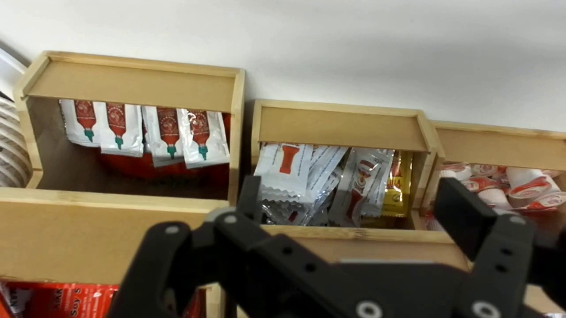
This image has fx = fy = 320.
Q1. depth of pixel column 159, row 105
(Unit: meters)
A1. Its depth is about 0.249 meters.

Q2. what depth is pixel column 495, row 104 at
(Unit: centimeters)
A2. Roughly 31.4 centimeters from the viewpoint.

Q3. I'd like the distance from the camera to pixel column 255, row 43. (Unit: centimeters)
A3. Roughly 26.2 centimeters from the viewpoint.

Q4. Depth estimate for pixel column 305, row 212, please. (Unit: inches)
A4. Close to 11.7 inches.

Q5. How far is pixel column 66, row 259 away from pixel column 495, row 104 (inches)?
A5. It comes to 14.5 inches.

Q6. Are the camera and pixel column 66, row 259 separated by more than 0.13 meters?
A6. yes

